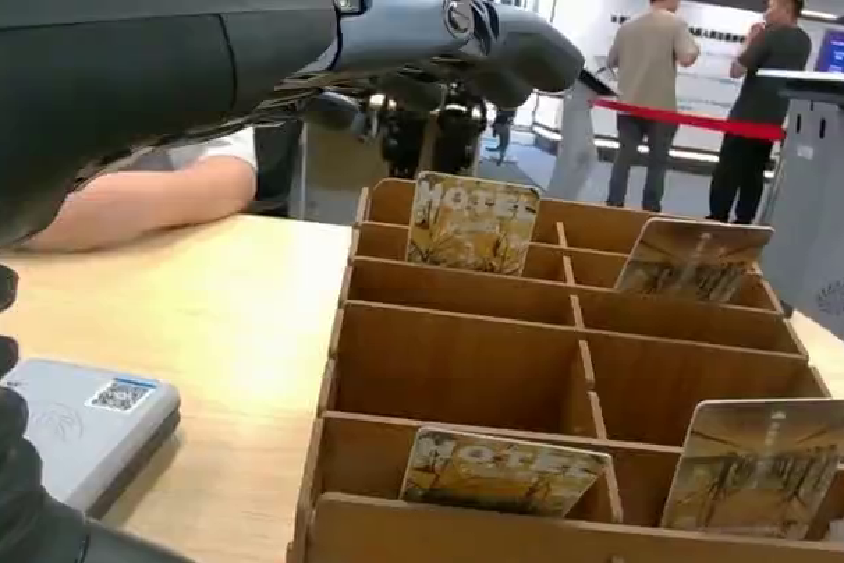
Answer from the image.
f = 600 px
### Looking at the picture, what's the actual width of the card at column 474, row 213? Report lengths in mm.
45 millimetres.

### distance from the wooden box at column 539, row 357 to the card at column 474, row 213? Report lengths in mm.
55 millimetres.

